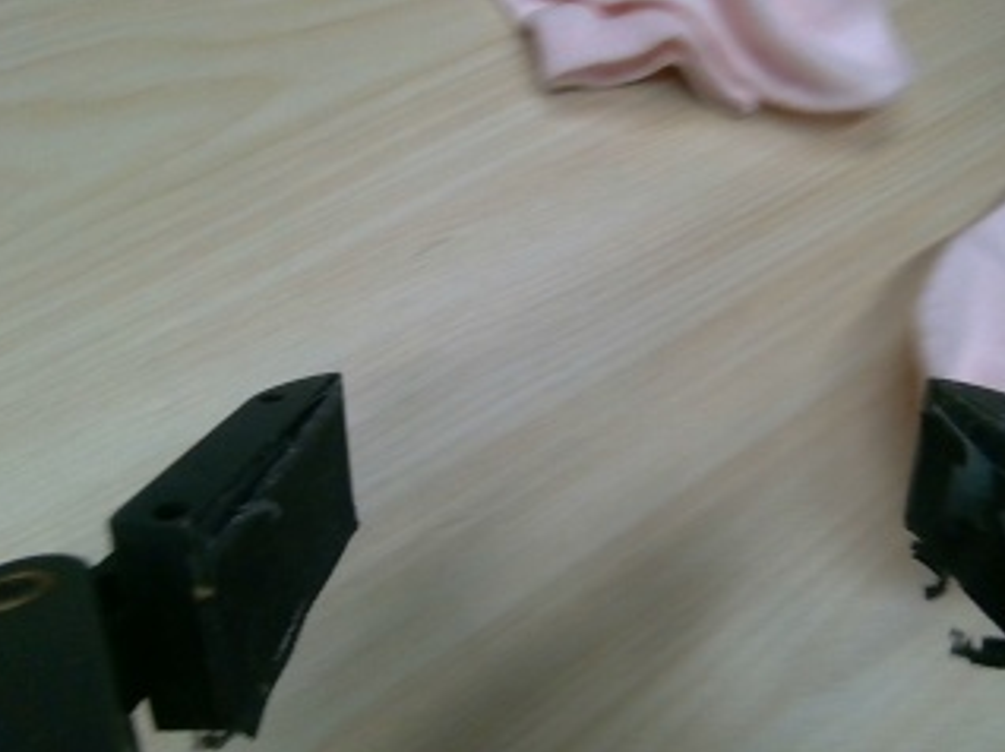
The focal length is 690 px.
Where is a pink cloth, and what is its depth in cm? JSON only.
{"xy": [797, 52], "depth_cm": 17.1}
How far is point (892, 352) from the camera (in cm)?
15.6
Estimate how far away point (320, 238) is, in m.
0.148
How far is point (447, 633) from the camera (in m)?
0.119
